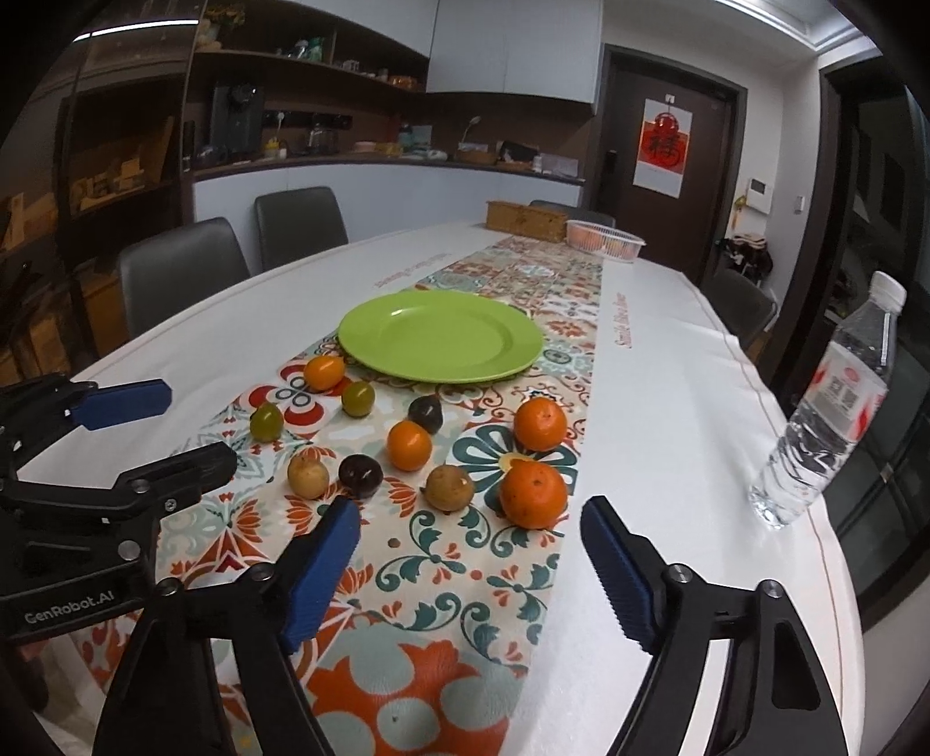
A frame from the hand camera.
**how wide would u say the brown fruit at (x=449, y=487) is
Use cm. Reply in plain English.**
The brown fruit at (x=449, y=487): about 2.9 cm.

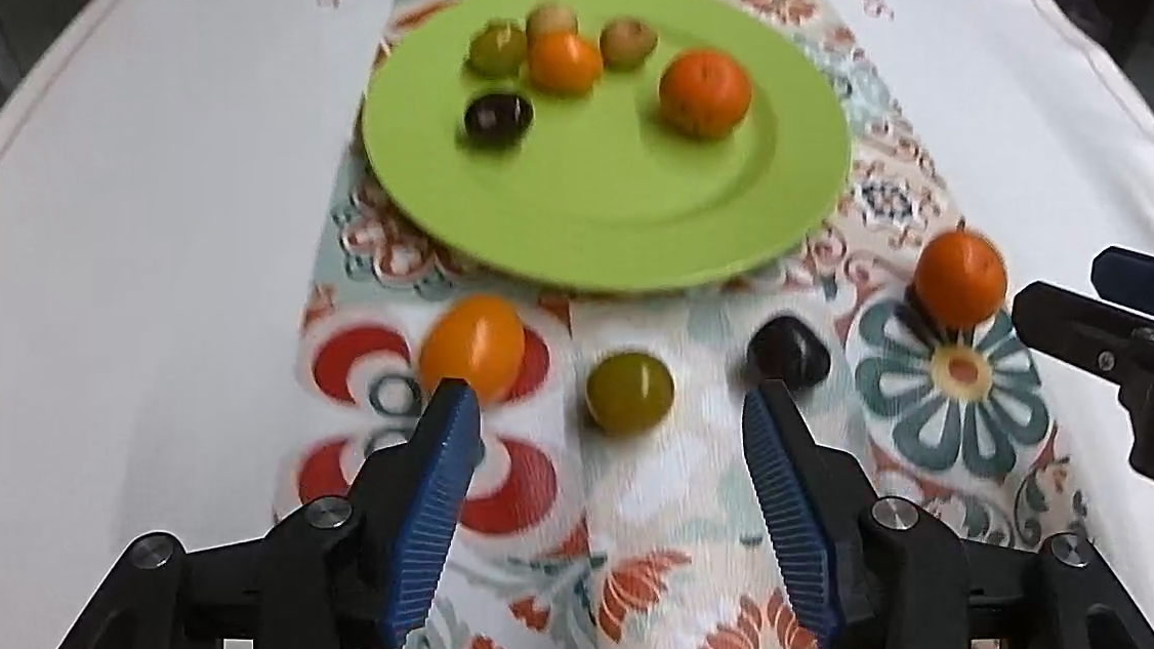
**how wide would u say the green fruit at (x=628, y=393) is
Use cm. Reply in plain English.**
The green fruit at (x=628, y=393): about 2.7 cm.

